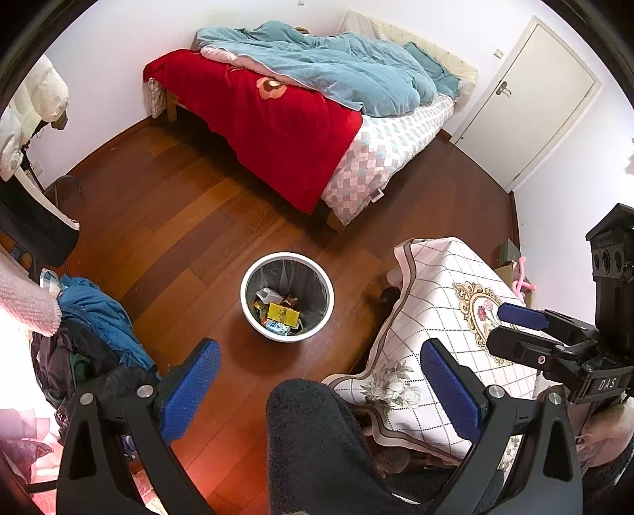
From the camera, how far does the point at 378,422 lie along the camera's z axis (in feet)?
1.307

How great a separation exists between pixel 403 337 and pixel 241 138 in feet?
3.082

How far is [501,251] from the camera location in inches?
54.75

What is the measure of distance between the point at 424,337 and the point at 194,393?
486 mm

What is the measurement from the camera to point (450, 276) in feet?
1.873

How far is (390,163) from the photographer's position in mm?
693

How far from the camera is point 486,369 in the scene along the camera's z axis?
1.565ft

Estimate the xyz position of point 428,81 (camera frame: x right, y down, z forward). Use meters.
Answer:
(0.725, -1.240, 1.130)

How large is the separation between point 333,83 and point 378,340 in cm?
84.2

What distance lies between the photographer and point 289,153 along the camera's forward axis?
81.9cm

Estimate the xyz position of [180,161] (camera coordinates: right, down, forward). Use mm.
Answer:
(-726, -560, 1028)

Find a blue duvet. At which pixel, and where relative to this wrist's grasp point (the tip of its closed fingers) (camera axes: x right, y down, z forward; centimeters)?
[337,71], offset (6.4, -73.0, 52.0)

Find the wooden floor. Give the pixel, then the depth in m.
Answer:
(178, 222), 0.887 m

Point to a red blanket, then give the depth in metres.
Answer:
(270, 127), 0.782 metres

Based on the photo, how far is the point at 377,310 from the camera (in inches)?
37.46

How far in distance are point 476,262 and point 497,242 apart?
124.0cm

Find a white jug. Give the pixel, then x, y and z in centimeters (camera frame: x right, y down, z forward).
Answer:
(266, 295), at (-16.4, 8.4, 74.5)

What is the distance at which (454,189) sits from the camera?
1.593 m

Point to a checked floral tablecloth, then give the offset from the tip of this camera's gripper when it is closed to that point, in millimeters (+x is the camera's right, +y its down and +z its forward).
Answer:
(444, 317), offset (293, 79, 378)

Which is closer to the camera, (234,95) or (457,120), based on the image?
(234,95)

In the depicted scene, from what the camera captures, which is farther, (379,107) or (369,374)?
(379,107)

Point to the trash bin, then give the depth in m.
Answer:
[287, 296], 0.811 m
